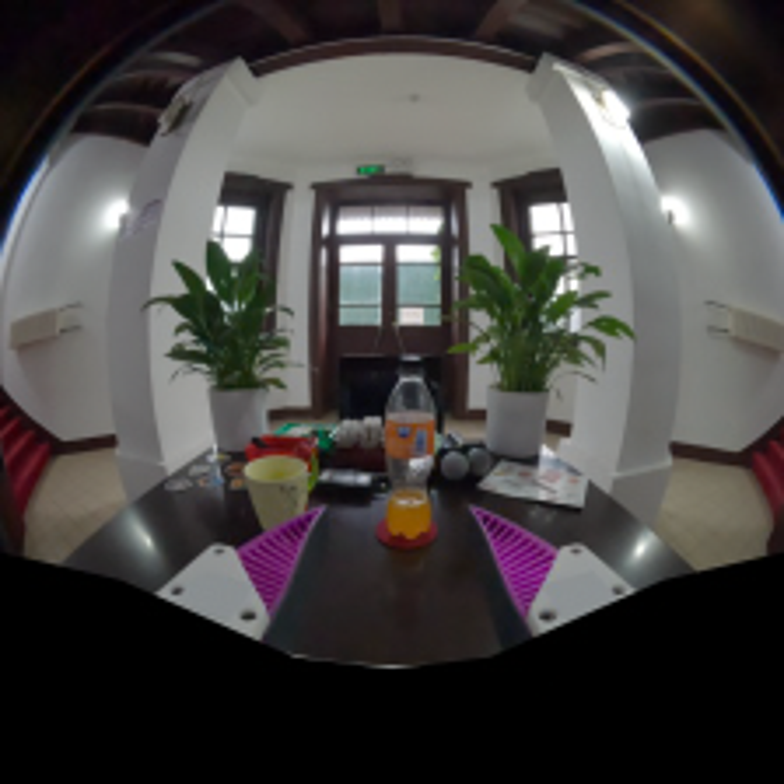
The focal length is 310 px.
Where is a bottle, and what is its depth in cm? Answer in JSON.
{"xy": [411, 428], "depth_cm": 35.2}
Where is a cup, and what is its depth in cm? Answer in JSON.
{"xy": [274, 484], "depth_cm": 36.1}
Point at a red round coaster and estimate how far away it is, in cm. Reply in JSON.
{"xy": [397, 544], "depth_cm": 37.3}
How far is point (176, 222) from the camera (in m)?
1.010
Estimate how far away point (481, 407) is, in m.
3.750
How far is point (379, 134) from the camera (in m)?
2.475
